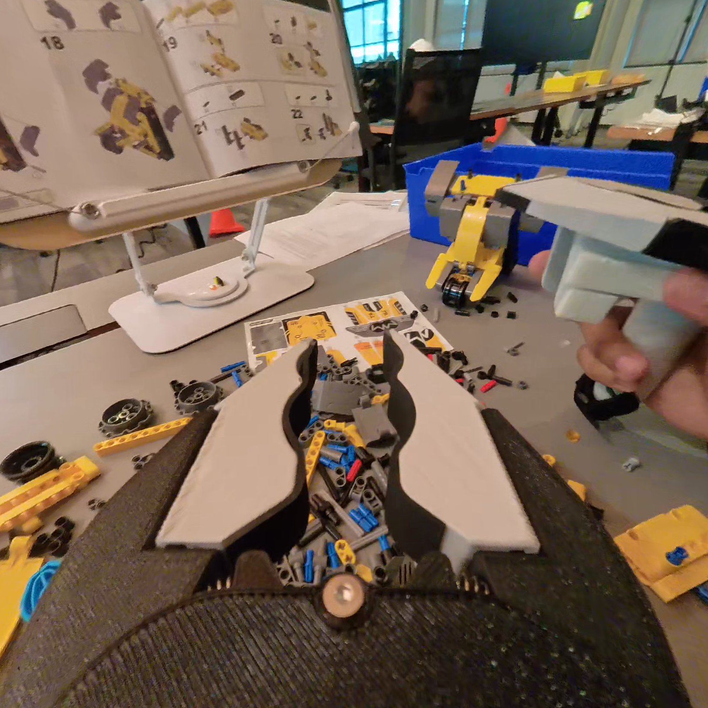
Estimate the camera's range to pixel (240,101). (in cm) A rough figure will do.
31
Tell me how far into the scene pixel (30,473) sits, measured from the camera. (in cm) A rough figure will do.
22
distance from pixel (269,270) to pixel (30,473) (cm)? A rough figure will do.
35
What's nearer the camera in this picture, pixel (378,671) or pixel (338,166)?
pixel (378,671)
